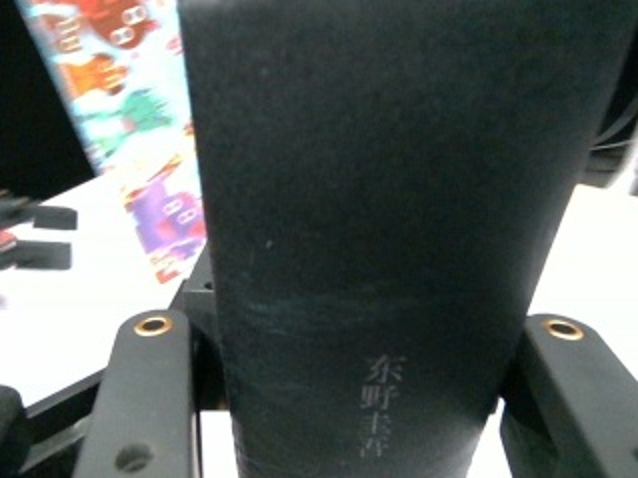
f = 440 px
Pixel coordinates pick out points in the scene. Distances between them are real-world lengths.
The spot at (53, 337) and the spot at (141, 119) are 7 inches apart.
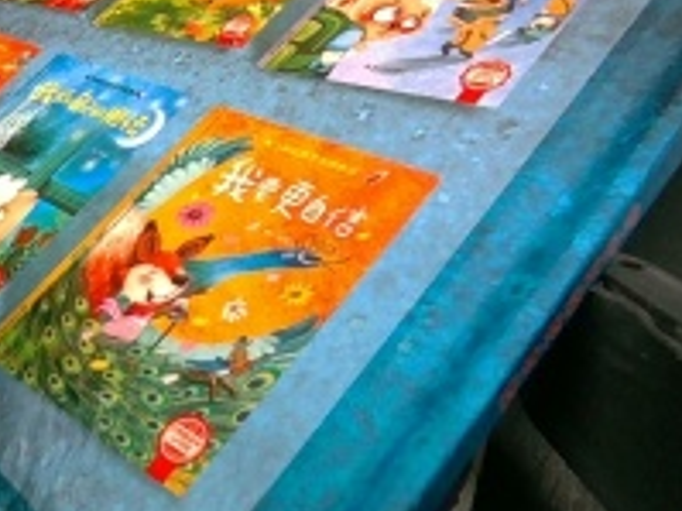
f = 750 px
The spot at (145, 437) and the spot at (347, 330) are 1 inch apart.
